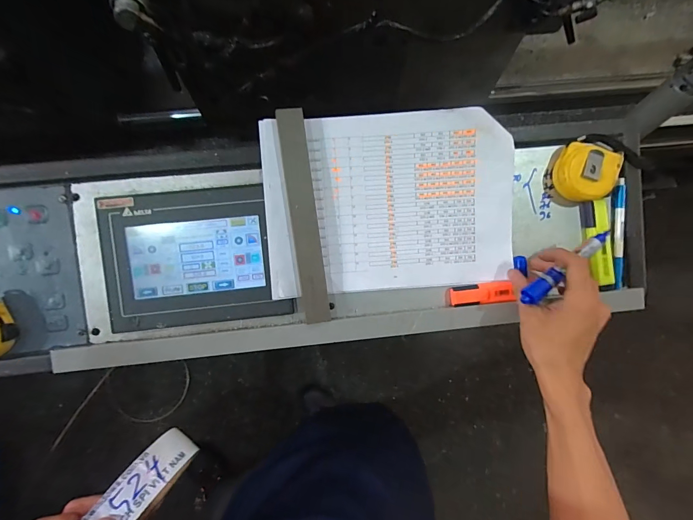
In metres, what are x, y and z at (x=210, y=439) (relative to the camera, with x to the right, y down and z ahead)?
(-0.465, 0.616, 1.199)

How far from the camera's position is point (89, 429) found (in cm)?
110.9

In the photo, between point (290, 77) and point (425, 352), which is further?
point (425, 352)

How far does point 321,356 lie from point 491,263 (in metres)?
1.013

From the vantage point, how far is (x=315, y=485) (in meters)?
0.402

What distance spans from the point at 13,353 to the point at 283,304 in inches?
12.86

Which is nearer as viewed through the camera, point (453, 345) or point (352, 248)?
point (352, 248)

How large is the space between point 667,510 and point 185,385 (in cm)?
179.6

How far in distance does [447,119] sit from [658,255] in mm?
1680

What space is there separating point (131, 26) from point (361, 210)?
34.5cm

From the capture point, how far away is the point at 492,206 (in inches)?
17.11

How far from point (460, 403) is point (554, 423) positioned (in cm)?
104.2

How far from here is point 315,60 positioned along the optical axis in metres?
0.675

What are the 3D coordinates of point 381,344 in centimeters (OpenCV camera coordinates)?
(13.4, 32.2, 134.0)

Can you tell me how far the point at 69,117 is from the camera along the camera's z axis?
2.427 feet

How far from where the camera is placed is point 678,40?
1185mm

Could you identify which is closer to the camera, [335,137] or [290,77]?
[335,137]

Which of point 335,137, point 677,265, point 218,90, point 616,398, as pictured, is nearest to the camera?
point 335,137

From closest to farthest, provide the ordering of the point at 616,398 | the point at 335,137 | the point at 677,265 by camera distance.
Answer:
1. the point at 335,137
2. the point at 616,398
3. the point at 677,265

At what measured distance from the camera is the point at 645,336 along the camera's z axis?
53.33 inches

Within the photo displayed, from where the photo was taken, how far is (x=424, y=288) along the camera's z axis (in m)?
0.448

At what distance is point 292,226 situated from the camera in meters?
0.416

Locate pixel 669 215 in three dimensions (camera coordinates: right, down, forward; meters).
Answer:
(1.420, -0.197, 1.537)
